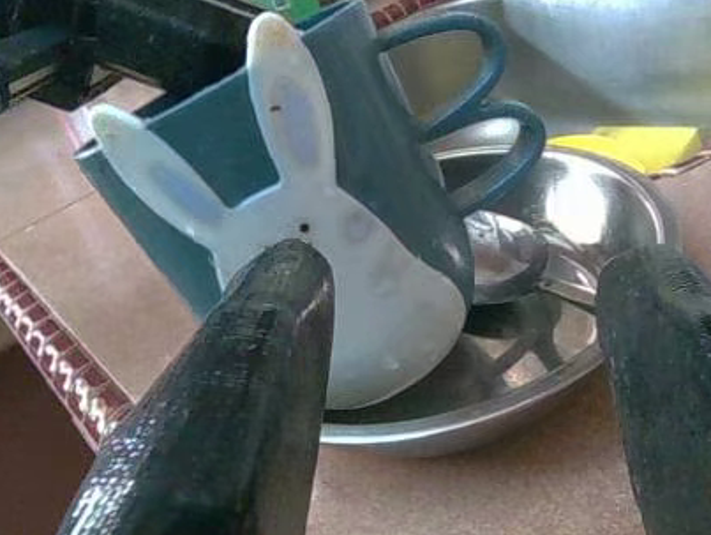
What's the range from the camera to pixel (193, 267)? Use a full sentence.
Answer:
The distance between the lens and pixel (193, 267) is 0.174 m.
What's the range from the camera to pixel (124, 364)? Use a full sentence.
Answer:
The distance between the lens and pixel (124, 364) is 0.274 m.
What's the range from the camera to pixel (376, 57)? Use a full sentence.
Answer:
The distance between the lens and pixel (376, 57) is 0.169 m.
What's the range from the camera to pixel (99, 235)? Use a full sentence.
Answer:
The distance between the lens and pixel (99, 235) is 0.392 m.
